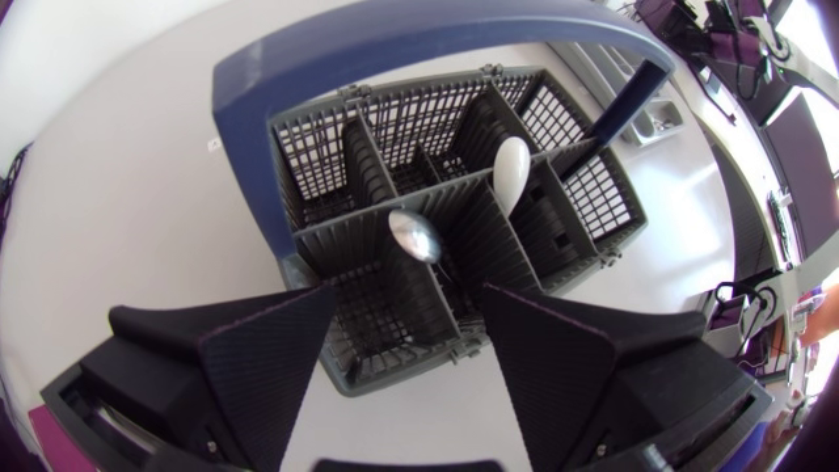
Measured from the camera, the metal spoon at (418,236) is 13.9 cm away.
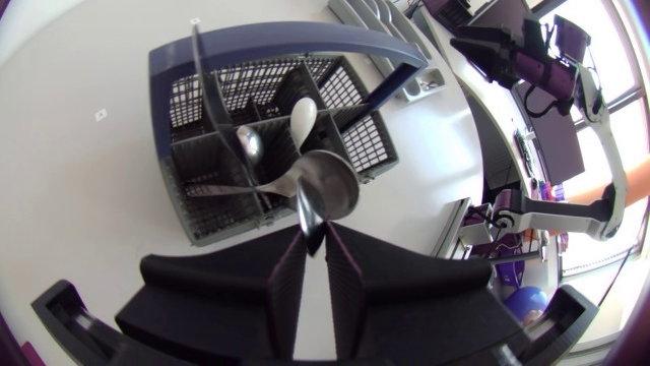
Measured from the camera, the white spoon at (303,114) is 19.2 cm away.
